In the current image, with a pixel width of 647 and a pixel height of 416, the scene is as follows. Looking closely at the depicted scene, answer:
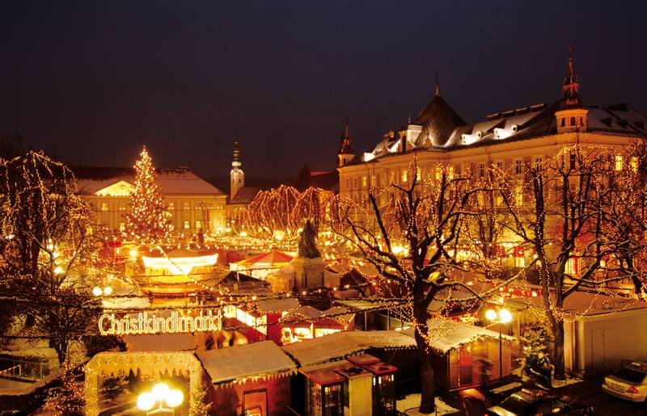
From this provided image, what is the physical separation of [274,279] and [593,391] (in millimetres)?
13099

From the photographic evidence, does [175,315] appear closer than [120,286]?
Yes

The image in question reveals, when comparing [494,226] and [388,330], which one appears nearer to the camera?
[388,330]

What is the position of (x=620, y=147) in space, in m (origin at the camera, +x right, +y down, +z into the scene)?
(21.27, -4.34, 36.44)

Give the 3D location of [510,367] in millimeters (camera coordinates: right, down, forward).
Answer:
(5419, 4635, 14734)

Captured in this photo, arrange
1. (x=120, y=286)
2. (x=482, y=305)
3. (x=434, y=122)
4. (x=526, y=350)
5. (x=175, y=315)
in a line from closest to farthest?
(x=175, y=315), (x=526, y=350), (x=482, y=305), (x=120, y=286), (x=434, y=122)

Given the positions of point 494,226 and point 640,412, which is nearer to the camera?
point 640,412

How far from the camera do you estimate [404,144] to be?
166ft

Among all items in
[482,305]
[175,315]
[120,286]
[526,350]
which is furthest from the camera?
[120,286]

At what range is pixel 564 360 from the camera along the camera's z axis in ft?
49.6

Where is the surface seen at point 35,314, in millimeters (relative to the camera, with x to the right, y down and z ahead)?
(-8975, 3332, 15891)

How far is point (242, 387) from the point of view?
11.5 metres

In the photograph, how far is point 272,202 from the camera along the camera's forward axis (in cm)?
6303

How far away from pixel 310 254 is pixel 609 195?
1205cm

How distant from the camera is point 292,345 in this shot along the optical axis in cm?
1347

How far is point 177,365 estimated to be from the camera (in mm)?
11234

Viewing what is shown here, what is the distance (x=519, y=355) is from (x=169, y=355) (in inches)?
454

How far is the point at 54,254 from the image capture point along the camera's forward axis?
71.4 feet

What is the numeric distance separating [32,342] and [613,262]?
81.0ft

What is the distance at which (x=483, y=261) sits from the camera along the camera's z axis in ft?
63.0

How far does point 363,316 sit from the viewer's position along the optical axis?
18.4 m

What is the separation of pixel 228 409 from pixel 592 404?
352 inches

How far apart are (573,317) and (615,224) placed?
15.3 feet
